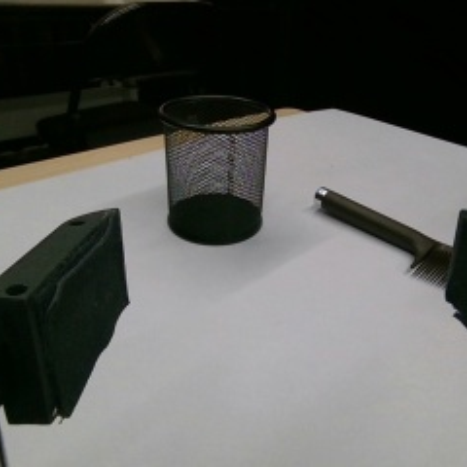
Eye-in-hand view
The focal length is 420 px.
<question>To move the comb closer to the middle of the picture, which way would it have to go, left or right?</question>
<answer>left</answer>
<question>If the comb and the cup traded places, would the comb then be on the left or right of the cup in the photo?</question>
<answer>left</answer>
